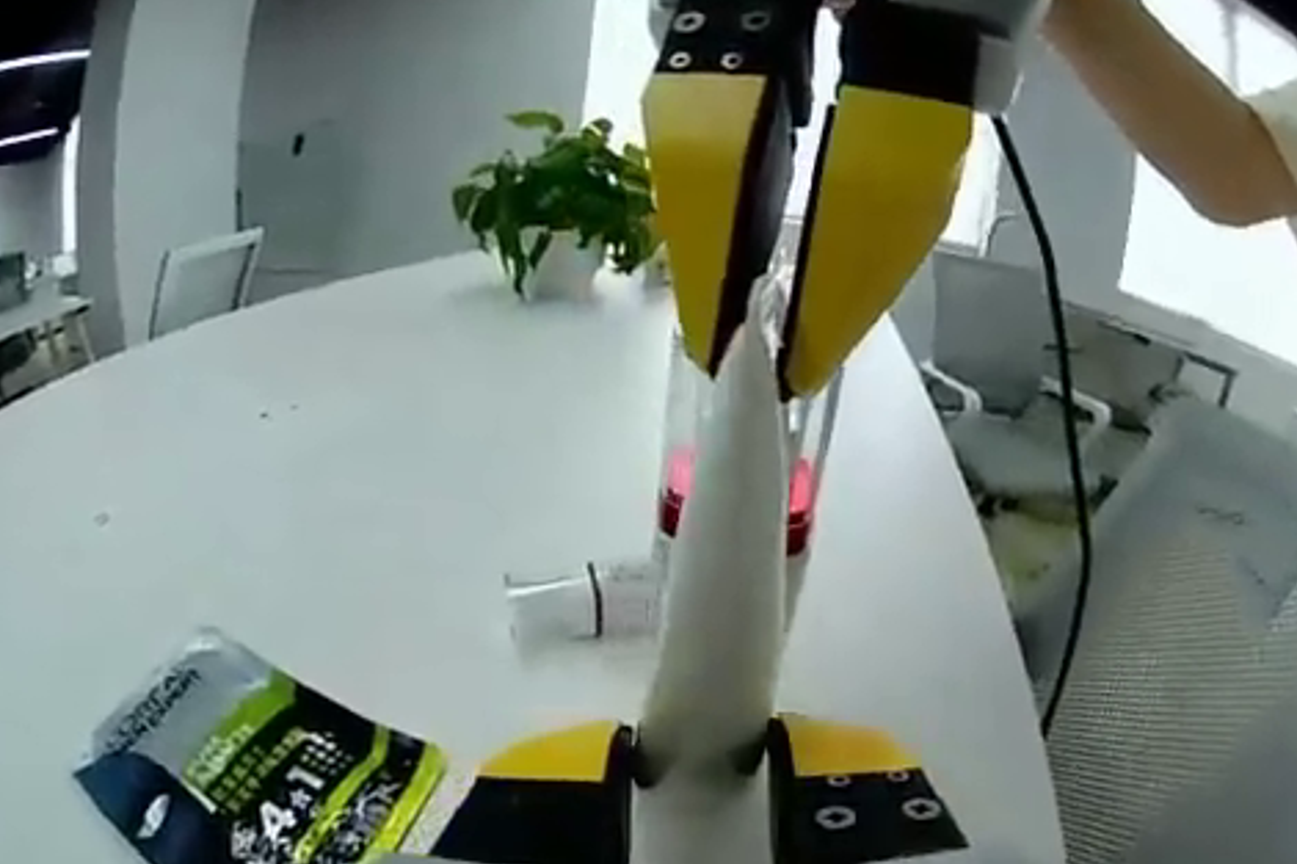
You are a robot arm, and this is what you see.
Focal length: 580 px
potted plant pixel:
[553, 205]
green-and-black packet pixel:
[252, 774]
